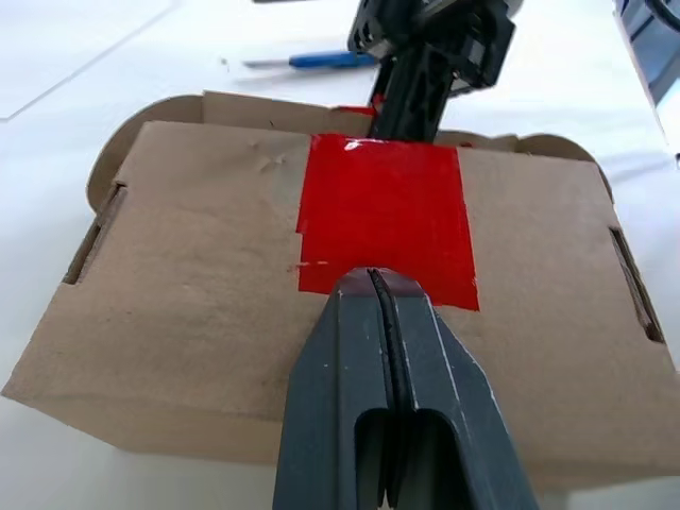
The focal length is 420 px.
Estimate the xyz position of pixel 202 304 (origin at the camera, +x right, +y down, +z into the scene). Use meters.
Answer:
(-0.033, 0.012, 0.101)

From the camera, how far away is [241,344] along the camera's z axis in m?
0.10

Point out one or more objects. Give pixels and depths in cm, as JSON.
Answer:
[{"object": "red tape", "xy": [385, 219], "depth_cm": 12.0}, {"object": "blue cutter", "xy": [319, 61], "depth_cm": 31.8}]

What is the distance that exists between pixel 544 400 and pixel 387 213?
0.06m

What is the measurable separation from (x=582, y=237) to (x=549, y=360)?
4.2 cm

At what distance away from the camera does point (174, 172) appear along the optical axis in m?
0.13

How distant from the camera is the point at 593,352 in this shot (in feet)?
0.33

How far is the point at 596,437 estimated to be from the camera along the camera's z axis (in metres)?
0.09

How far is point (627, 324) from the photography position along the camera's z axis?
0.11 m

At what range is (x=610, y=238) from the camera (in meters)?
0.12

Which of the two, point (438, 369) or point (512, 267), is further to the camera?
point (512, 267)

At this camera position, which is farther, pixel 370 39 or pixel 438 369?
pixel 370 39

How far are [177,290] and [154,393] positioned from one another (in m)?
0.03

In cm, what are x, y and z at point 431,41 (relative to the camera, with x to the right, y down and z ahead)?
(3.5, -8.2, 15.8)

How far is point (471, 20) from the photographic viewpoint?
15.4cm

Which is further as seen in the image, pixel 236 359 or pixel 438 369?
pixel 236 359

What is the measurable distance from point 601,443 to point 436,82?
129 millimetres

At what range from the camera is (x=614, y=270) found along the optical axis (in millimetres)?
115
